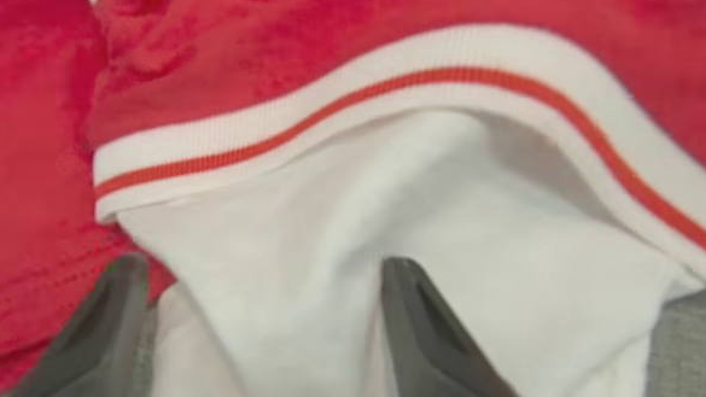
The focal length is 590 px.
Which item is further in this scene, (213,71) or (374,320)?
(213,71)

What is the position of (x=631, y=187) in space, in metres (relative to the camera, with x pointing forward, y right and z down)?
(0.116, 0.049, -0.002)

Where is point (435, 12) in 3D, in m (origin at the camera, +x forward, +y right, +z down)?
(0.117, 0.015, -0.035)

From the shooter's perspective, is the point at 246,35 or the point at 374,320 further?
the point at 246,35

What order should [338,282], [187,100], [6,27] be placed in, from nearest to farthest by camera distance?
[338,282]
[187,100]
[6,27]

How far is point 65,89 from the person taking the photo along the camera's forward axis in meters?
0.14

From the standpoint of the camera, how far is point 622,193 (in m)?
0.12

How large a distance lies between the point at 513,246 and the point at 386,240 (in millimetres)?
25

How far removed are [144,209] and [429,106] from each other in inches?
2.40

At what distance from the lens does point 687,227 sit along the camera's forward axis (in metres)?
0.12

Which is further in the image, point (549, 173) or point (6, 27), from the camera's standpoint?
point (6, 27)

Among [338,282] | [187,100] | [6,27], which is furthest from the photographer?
[6,27]

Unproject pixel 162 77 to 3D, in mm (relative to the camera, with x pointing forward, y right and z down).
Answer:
(129, -43, -27)

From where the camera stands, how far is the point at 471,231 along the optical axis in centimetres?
11.6

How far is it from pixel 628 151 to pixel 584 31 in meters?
0.02

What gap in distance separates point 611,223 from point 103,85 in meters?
0.11

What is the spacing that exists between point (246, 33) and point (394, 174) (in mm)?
48

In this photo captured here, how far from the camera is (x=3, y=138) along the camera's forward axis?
0.14 meters

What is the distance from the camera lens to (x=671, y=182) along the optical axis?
0.12m

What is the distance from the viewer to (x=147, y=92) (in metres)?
0.13

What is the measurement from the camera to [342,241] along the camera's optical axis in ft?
0.34

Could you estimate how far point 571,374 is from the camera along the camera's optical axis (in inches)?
4.28

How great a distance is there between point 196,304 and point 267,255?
0.055 feet
